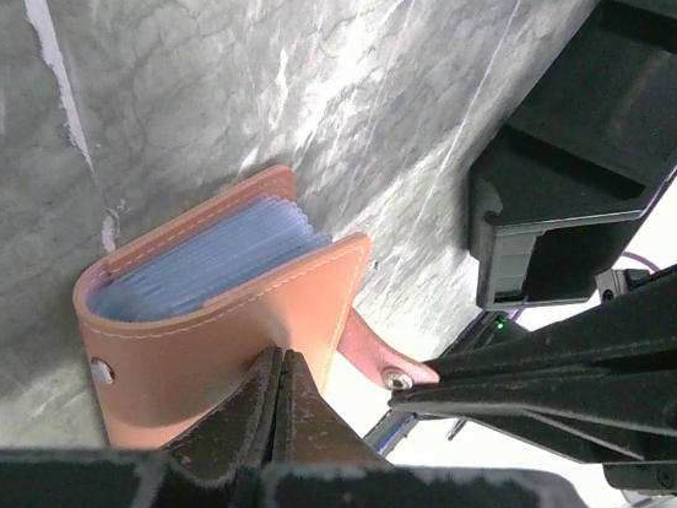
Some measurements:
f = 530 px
If you had to point to where the wallet isn't, would you point left or right of centre? Return JSON. Answer: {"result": "right"}
Assuming x increases rightward, does the wallet have a smaller x-coordinate than the image's centre pixel? Return JSON. Answer: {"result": "yes"}
Would someone who claims the black shallow plastic card holder at column 583, row 158 lies right of the image centre be mistaken? Return JSON. Answer: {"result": "no"}
Bucketing x into two bins where bin 0 is the right half, which does the black shallow plastic card holder at column 583, row 158 fall in, column 1 or column 0? Return JSON. Answer: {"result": "column 0"}
